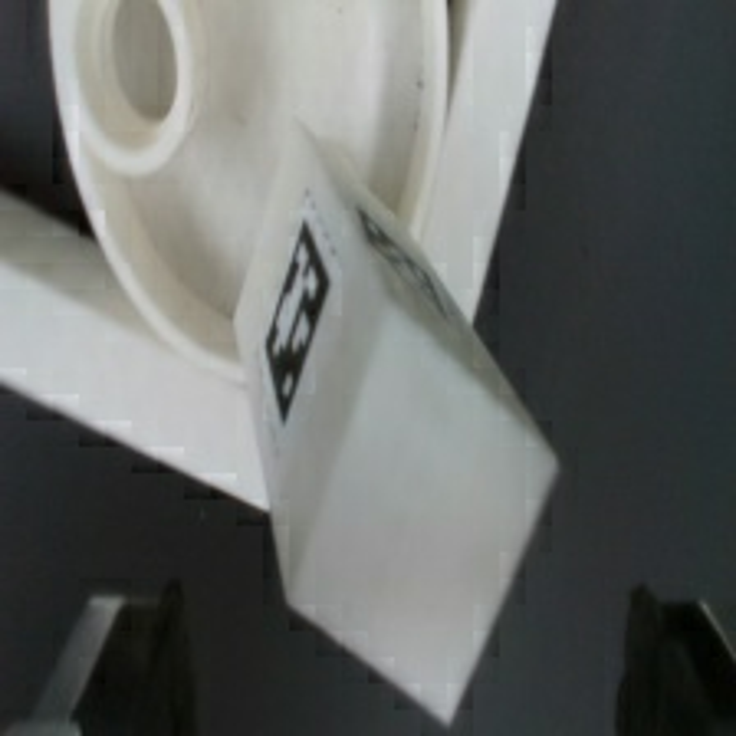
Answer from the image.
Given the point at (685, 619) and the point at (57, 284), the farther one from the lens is the point at (57, 284).
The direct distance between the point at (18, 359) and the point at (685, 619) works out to 16.2cm.
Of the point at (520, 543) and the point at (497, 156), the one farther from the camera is the point at (497, 156).
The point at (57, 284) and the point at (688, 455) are 22.6cm apart.
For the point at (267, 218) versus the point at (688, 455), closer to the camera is the point at (267, 218).
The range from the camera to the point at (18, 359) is 14.6cm.
